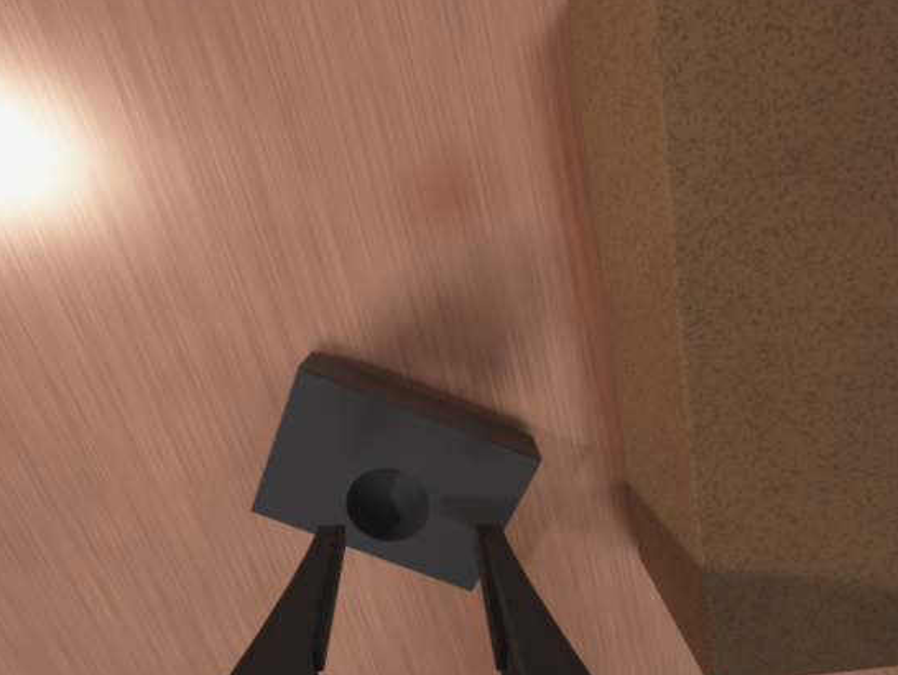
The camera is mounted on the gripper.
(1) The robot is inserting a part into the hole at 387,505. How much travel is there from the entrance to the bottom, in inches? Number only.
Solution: 0.4
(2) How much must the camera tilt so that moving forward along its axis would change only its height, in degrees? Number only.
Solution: 16
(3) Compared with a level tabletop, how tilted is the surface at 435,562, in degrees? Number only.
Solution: 0
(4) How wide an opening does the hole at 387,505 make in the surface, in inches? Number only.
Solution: 1.0
